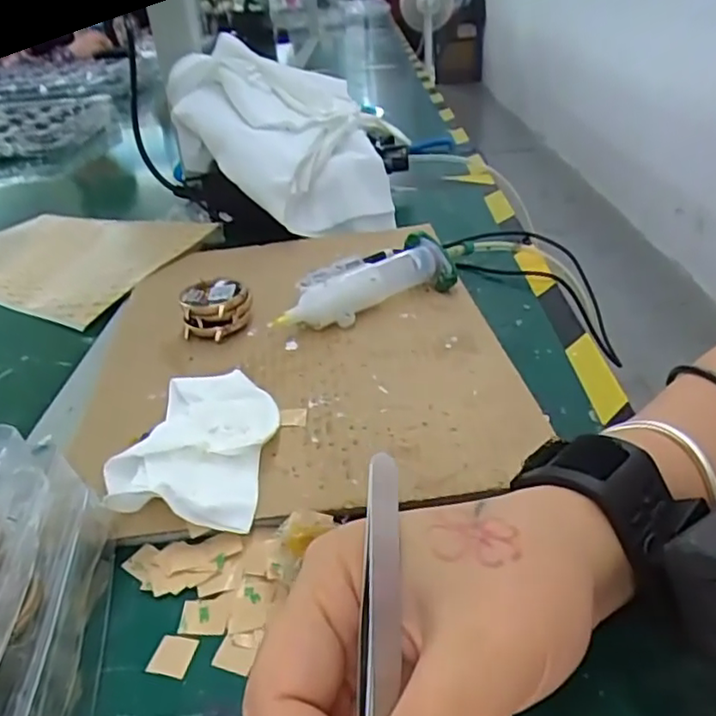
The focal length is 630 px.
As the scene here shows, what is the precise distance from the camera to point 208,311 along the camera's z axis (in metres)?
0.409

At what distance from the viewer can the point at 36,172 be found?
107.7 cm

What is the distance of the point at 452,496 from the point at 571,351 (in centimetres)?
15.8

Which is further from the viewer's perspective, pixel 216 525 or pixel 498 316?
pixel 498 316

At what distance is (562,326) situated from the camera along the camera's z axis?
42.5 cm

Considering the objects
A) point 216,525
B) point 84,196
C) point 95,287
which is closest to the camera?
point 216,525

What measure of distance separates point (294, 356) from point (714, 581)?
274 millimetres

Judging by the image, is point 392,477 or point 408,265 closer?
point 392,477

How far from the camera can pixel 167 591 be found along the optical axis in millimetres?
263

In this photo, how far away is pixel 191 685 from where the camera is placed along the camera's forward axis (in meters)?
0.231

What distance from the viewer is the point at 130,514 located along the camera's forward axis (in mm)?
289

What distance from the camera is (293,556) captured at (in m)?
0.242

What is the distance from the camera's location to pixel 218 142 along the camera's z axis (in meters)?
0.574

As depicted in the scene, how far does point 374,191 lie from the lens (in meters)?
0.570

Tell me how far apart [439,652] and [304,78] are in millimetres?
604

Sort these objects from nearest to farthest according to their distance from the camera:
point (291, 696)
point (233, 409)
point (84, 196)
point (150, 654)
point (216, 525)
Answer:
point (291, 696) → point (150, 654) → point (216, 525) → point (233, 409) → point (84, 196)

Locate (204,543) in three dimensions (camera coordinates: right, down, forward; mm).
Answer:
(-69, 83, 283)

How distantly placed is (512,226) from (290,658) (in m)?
0.478

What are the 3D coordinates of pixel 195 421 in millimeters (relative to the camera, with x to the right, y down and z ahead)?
(-85, 33, 328)

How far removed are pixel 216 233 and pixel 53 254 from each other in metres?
0.167

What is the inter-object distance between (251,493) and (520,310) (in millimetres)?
248

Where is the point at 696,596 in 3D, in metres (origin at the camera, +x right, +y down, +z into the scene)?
(0.091, 0.064, 0.170)

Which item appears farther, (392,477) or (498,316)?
(498,316)
